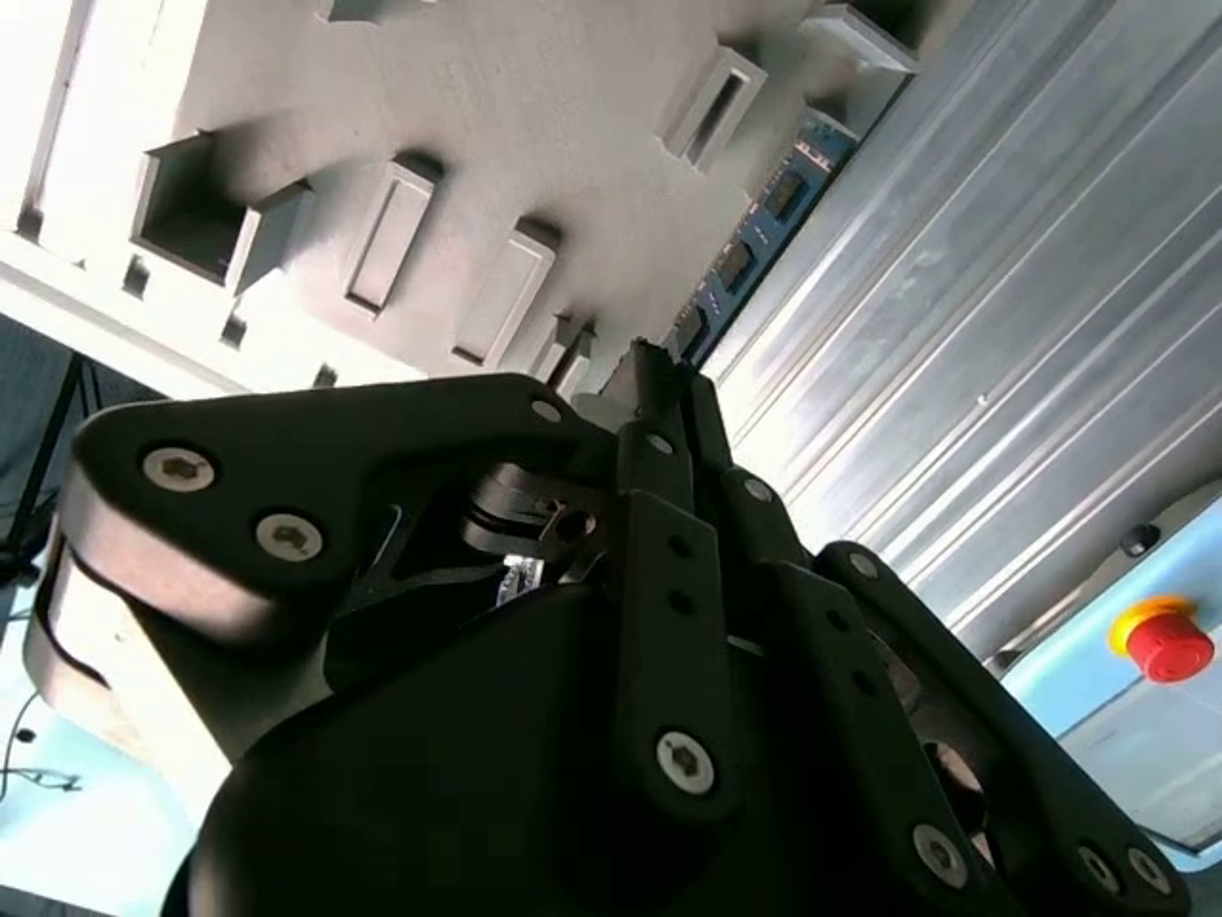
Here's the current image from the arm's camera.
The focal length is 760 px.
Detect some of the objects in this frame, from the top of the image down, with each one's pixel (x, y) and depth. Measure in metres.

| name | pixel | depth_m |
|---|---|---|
| metal fixture plate | [552, 111] | 0.254 |
| blue RAM module | [793, 220] | 0.150 |
| red emergency stop button | [1161, 637] | 0.309 |

